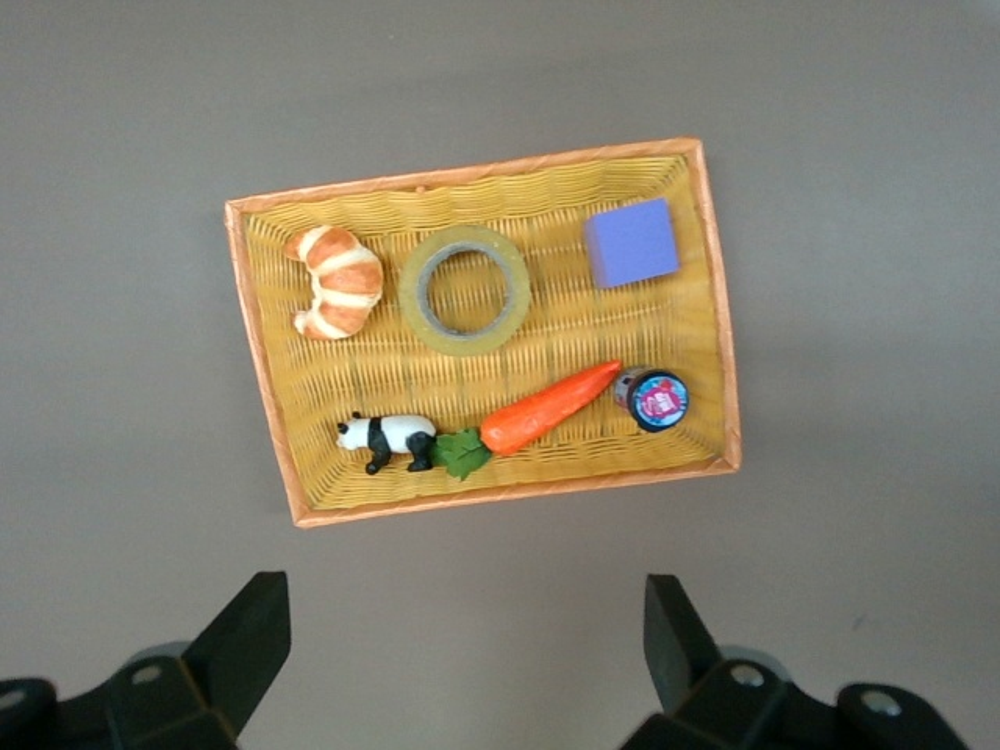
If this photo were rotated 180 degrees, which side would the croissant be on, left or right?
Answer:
Right
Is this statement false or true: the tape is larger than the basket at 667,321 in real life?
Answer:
False
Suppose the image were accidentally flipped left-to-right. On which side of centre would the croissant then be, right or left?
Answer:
Right
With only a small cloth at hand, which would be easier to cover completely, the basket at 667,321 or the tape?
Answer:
The tape
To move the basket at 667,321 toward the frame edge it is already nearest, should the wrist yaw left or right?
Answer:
Left
